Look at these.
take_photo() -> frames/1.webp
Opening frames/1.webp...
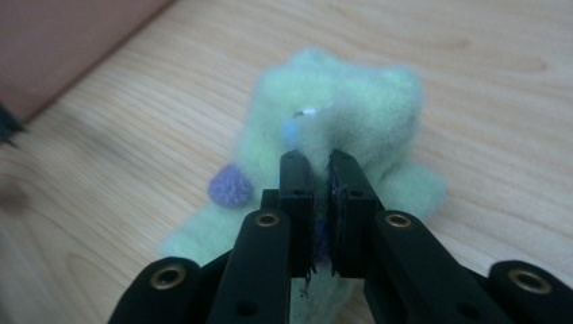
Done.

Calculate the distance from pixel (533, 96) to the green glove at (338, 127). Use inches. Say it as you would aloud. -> Five inches.
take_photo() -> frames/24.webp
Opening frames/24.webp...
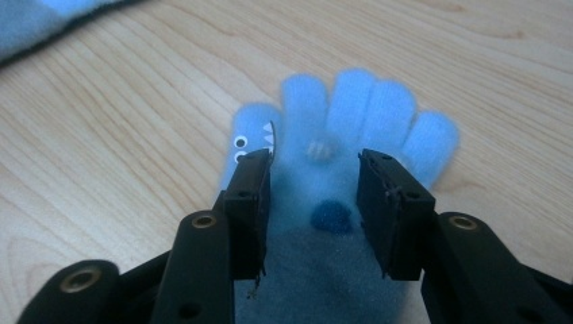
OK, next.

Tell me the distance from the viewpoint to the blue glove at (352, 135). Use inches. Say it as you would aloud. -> Four inches.
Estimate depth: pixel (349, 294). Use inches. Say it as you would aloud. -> Three inches.
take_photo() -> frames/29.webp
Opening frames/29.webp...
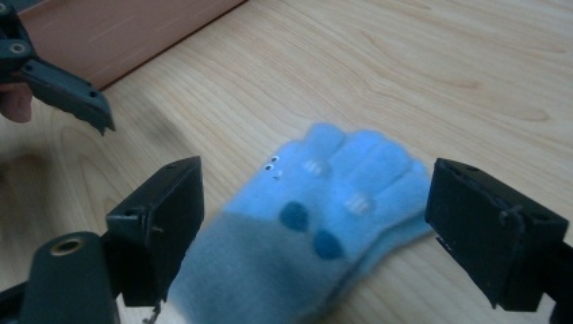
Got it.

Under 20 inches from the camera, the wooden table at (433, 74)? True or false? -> True.
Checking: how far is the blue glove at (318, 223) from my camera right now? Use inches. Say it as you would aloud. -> Five inches.
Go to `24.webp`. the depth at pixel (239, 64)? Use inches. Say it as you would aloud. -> Six inches.
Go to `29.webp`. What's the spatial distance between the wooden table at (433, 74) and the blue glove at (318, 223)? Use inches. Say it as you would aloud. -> Six inches.
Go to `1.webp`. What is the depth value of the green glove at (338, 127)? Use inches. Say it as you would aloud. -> Three inches.
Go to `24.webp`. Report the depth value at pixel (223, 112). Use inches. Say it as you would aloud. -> Five inches.
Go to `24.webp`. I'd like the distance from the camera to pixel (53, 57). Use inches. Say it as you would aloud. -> Six inches.
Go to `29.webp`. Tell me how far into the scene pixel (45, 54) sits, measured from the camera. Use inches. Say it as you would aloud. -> Eight inches.
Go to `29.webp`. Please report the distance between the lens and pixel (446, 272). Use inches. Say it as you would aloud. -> Five inches.
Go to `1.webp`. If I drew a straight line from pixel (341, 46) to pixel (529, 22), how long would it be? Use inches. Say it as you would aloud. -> Five inches.
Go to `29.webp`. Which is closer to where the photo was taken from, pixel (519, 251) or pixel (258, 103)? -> Pixel (519, 251).
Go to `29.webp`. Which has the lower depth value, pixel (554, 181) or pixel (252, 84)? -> Pixel (554, 181).
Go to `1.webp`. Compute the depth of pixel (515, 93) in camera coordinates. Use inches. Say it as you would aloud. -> Six inches.
